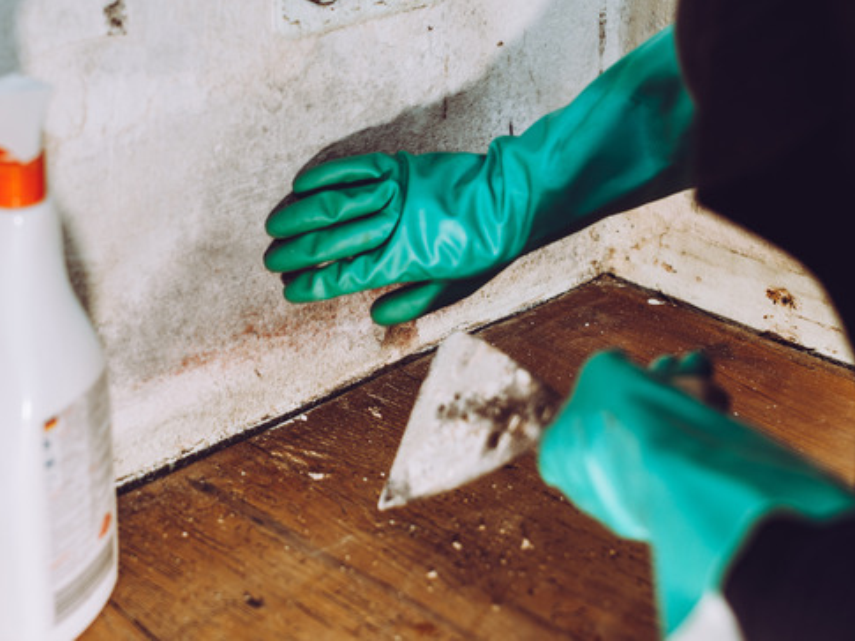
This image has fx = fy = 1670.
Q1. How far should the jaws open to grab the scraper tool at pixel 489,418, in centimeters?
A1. 7.5cm

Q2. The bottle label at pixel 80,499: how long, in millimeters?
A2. 119mm

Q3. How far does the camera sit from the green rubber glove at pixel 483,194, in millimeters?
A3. 1027mm

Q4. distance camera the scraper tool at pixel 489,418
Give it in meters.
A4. 0.909m

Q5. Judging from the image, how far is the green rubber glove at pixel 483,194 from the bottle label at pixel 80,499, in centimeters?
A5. 33.4cm

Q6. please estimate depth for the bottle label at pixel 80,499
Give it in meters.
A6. 0.842m

